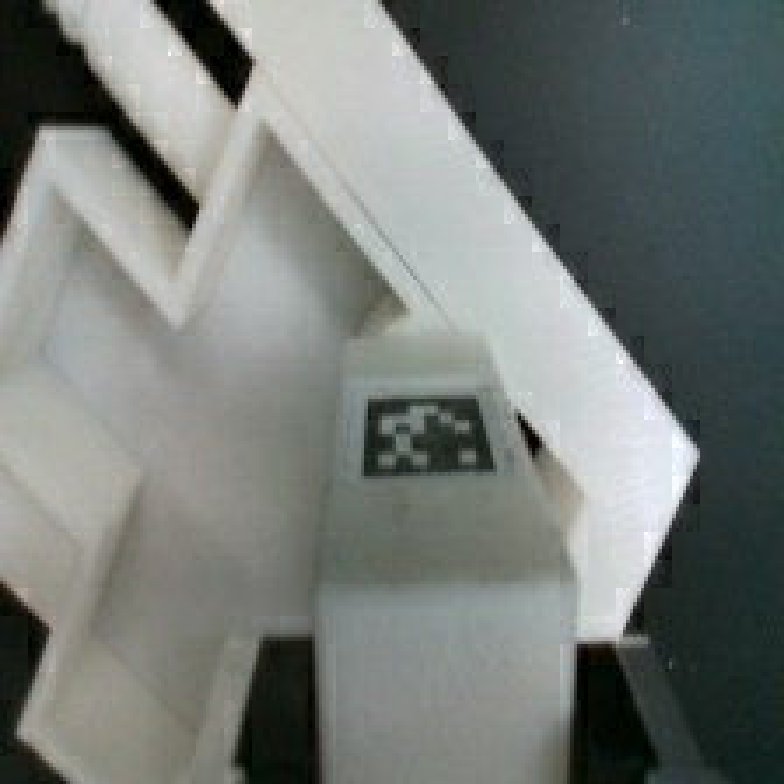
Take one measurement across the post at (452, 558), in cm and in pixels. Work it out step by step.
True size ≈ 3.0 cm
Edge pixels: (320, 558), (568, 558)
Size in the image = 568 - 320 = 248 px
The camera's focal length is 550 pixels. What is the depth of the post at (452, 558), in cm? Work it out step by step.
Distance from the camera = focal length * true size / size in the image = 550 * 3.0 / 248 = 6.7 cm
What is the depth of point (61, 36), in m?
0.134
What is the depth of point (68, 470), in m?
0.129
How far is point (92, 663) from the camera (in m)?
0.150
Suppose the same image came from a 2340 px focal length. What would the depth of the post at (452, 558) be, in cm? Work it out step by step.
Distance from the camera = focal length * true size / size in the image = 2340 * 3.0 / 248 = 28.3 cm
